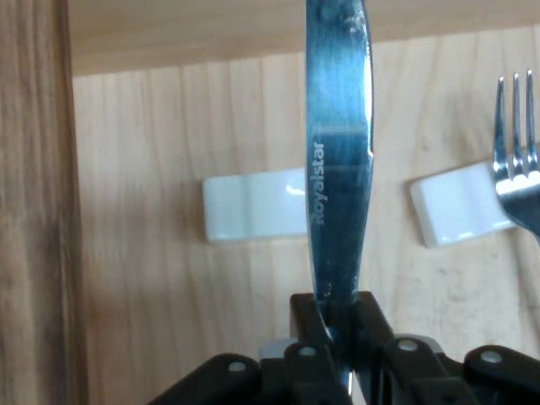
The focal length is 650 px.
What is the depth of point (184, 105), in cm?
32.6
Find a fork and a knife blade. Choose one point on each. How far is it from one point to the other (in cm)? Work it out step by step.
Fork: at (530, 193), depth ≈ 27.6 cm
Knife blade: at (337, 34), depth ≈ 16.4 cm
Offset in the image plane ≈ 10.4 cm
Depth offset = 27.6 − 16.4 = 11.2 cm
Straight-line distance = √(offset in the image plane² + depth offset²) = √(10.4² + 11.2²) = 15.3 cm
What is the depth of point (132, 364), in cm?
32.1
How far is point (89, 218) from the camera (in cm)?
32.9
